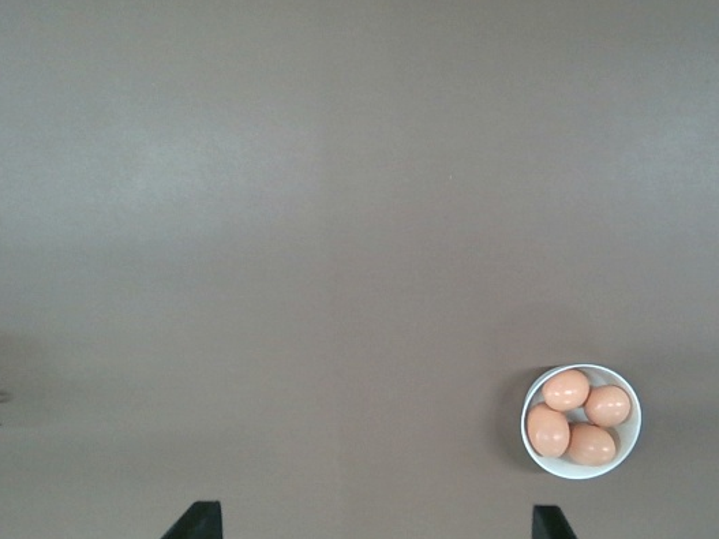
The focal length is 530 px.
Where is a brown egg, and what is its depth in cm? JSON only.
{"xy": [591, 448], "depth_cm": 51.6}
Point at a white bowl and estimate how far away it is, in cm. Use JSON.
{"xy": [626, 431], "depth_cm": 53.3}
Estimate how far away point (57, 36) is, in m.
0.51
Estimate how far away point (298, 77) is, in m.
0.51
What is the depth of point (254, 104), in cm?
51.5
